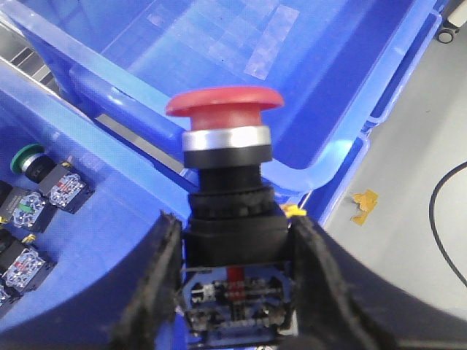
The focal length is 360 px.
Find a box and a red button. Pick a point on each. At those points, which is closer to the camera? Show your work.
Box: pixel (306, 176), depth ≈ 24.2 cm
Red button: pixel (225, 109), depth ≈ 10.6 cm
Compare the depths: 10.6 < 24.2
Closer: red button
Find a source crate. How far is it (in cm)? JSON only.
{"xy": [110, 241], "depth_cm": 37.3}
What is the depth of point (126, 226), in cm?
38.0
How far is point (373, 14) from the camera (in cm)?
50.5
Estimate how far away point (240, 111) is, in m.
0.107
